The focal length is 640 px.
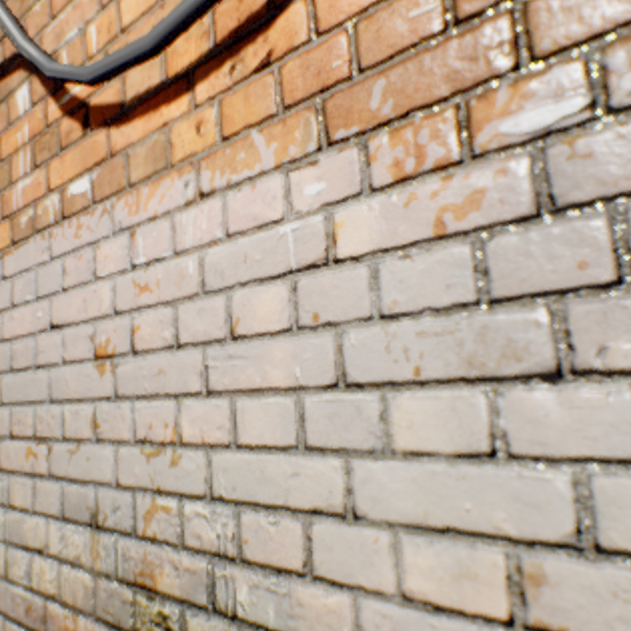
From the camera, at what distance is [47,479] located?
1.54 m

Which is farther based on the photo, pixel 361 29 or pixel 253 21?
pixel 253 21

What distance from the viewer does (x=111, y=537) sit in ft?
4.38

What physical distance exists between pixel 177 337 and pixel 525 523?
0.70 meters

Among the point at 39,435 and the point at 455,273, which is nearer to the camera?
the point at 455,273

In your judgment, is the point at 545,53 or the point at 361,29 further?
the point at 361,29

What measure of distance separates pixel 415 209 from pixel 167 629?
89 cm

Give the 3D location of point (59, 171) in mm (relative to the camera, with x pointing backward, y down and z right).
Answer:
(-1584, -381, -678)

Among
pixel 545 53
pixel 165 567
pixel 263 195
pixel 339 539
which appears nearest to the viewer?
pixel 545 53

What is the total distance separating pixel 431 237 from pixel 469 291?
0.30ft

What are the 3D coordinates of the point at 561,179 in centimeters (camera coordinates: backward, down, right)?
(-78, -16, 27)

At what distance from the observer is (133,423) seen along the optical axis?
1309 millimetres

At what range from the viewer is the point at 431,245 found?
88cm

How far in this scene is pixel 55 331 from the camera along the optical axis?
1560 mm

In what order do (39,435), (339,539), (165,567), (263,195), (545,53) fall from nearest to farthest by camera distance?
(545,53)
(339,539)
(263,195)
(165,567)
(39,435)

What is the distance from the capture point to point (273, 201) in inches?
42.4

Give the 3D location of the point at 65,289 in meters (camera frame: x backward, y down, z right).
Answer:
(-1.54, -0.07, -0.64)

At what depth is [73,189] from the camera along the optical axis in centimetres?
153

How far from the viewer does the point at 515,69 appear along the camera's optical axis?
0.82 metres

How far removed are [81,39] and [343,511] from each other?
1.29 m

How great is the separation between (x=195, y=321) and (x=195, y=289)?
6cm

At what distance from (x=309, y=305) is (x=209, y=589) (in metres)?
0.54

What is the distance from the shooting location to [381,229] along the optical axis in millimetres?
935
